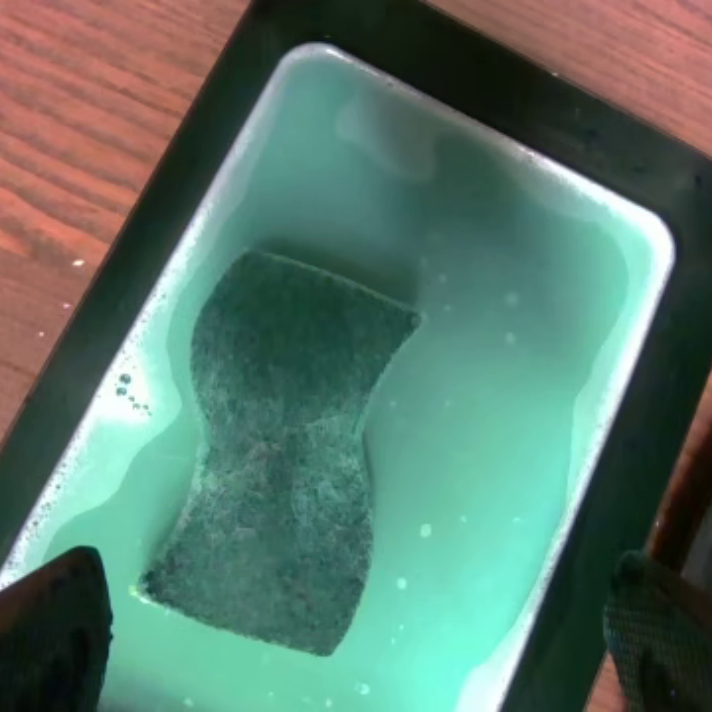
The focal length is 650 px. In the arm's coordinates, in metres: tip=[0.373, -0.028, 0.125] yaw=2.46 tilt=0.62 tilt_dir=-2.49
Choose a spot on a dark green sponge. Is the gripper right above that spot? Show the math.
Dark green sponge: at (285, 445)
Where the gripper would land: (300, 515)
Gap right in the picture: about -0.005 m
Gap up in the picture: about 0.020 m
Picture right, in the arm's axes = (cos(yaw), sin(yaw)) = (cos(2.46), sin(2.46)) = (-0.777, 0.630)
Picture up, in the arm's axes = (-sin(yaw), cos(yaw)) = (-0.630, -0.777)
Move = gap right * picture right + gap up * picture up = -0.005 * (-0.777, 0.630) + 0.020 * (-0.630, -0.777) = (-0.009, -0.019) m
Goal = tip + move = (0.373, -0.028) + (-0.009, -0.019) = (0.364, -0.047) m
Distance to move = sqrt((-0.009)^2 + (-0.019)^2) = 0.021 m
Lined up (within 0.02 m)? 0.021 >= 0.02, so no
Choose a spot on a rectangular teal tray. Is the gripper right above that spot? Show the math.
Rectangular teal tray: at (631, 258)
Where the gripper would land: (300, 515)
Gap right in the picture: about 0.127 m
Gap up in the picture: about 0.093 m
Picture right, in the arm's axes = (cos(yaw), sin(yaw)) = (cos(2.46), sin(2.46)) = (-0.777, 0.630)
Picture up, in the arm's axes = (-sin(yaw), cos(yaw)) = (-0.630, -0.777)
Move = gap right * picture right + gap up * picture up = 0.127 * (-0.777, 0.630) + 0.093 * (-0.630, -0.777) = (-0.157, 0.008) m
Goal = tip + move = (0.373, -0.028) + (-0.157, 0.008) = (0.216, -0.020) m
Distance to move = sqrt((-0.157)^2 + 0.008^2) = 0.157 m
Lined up (within 0.02 m)? 0.157 >= 0.02, so no
